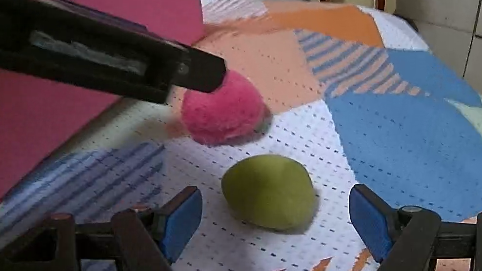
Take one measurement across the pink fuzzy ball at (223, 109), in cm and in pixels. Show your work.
Actual size ≈ 5.6 cm
Opposite edges: (187, 128), (258, 91)
Size in the image = √((258 − 187)² + (128 − 91)²) = 80 px
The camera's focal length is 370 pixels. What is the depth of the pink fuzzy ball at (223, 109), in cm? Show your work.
Distance from the camera = focal length × actual size / size in the image = 370 × 5.6 / 80 = 25.9 cm
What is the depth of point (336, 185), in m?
0.221
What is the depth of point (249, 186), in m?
0.190
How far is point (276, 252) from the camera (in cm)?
18.5
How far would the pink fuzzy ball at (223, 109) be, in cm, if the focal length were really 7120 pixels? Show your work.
Distance from the camera = focal length × actual size / size in the image = 7120 × 5.6 / 80 = 498.4 cm
